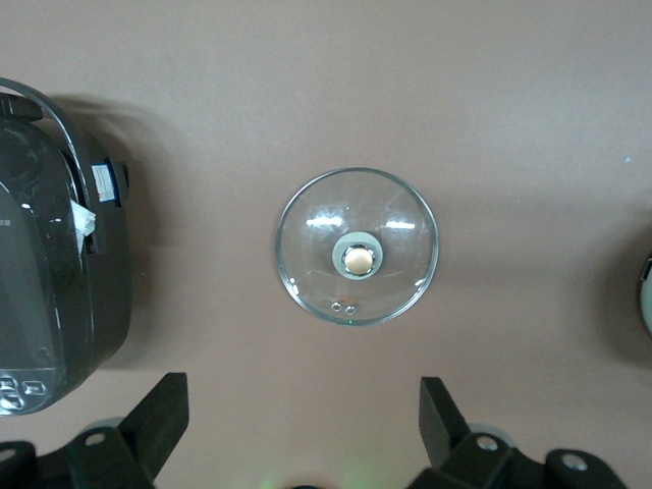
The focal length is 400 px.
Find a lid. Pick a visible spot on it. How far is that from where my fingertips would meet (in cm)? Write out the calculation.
Where the fingertips would meet: at (304, 398), depth ≈ 16.4 cm
Lid: at (356, 260), depth ≈ 53.4 cm
Forward = object depth − fingertip depth = 53.4 − 16.4 = 37.0 cm
Right of the fingertips ≈ 4.6 cm
Down from the fingertips ≈ -4.7 cm
Straight-line distance = √(forward² + right² + down²) = √(37.0² + 4.6² + (-4.7)²) = 37.6 cm
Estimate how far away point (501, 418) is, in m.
0.652
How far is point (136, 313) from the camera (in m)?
0.620
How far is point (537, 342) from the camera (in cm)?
62.1
